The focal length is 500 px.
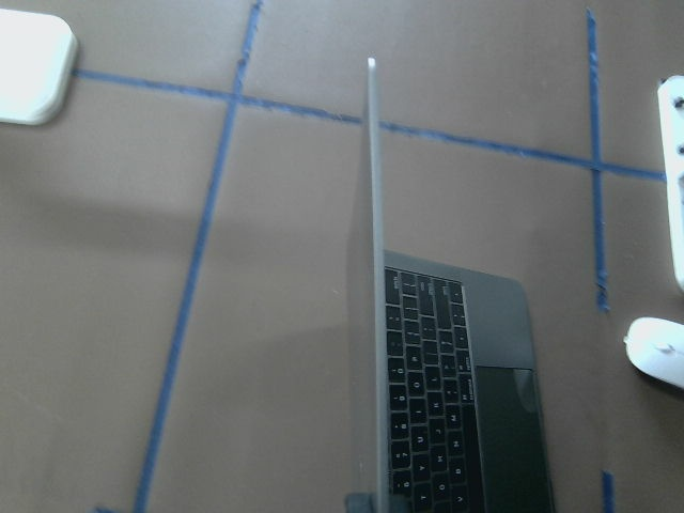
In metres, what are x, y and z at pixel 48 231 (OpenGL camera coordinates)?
(-0.275, 0.026, -0.464)

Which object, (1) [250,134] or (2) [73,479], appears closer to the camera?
(2) [73,479]

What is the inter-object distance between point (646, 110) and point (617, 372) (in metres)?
0.303

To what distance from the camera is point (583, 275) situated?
1.618 ft

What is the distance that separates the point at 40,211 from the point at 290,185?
23.7 centimetres

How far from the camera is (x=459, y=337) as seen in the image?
0.442m

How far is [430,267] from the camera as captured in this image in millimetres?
477

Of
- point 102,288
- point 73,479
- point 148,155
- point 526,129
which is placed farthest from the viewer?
point 526,129

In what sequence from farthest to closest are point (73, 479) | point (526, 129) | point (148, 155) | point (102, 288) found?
point (526, 129), point (148, 155), point (102, 288), point (73, 479)

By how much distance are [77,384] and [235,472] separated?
15.6 centimetres

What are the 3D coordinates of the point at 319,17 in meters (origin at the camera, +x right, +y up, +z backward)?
(-0.027, 0.275, -0.566)

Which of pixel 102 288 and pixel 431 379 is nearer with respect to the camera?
pixel 431 379

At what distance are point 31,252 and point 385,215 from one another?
0.334 metres

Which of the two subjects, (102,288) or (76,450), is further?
(102,288)

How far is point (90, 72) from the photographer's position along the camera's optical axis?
520 mm

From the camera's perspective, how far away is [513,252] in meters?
0.495

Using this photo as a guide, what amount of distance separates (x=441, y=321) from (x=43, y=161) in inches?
16.21

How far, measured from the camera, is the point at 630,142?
21.48 inches

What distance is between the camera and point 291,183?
0.498 metres

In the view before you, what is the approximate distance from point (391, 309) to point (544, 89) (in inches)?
12.89

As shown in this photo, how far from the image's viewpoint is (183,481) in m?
0.409

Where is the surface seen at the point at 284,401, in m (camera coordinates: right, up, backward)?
(-0.050, -0.124, -0.435)

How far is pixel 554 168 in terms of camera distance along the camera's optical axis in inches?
20.81
